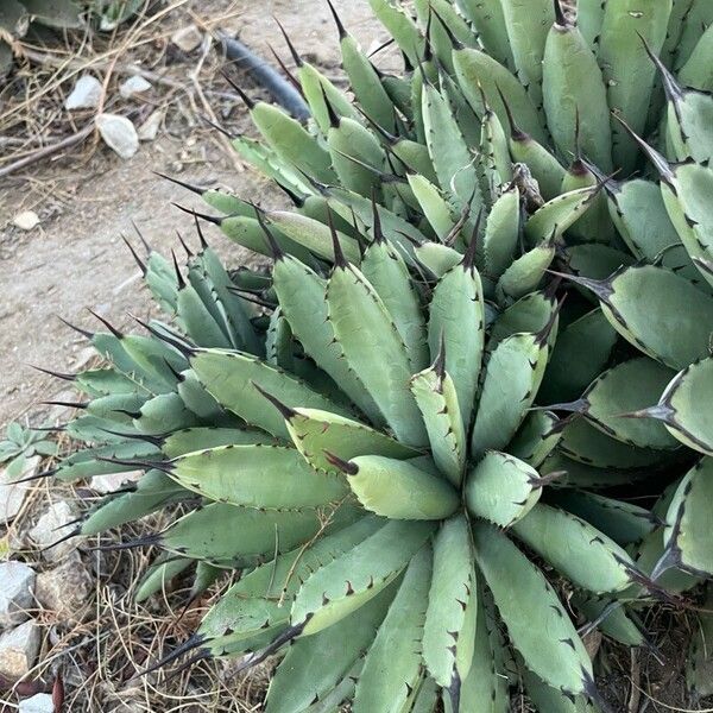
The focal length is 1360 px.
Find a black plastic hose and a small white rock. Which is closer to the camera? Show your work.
Black plastic hose: at (266, 77), depth ≈ 165.1 cm
Small white rock: at (64, 590), depth ≈ 121.7 cm
Depths: 121.7 < 165.1
Closer: small white rock
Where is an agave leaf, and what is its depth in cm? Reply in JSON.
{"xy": [257, 477], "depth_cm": 93.3}
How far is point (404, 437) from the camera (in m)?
0.953
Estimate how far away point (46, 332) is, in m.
1.501
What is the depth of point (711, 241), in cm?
88.4
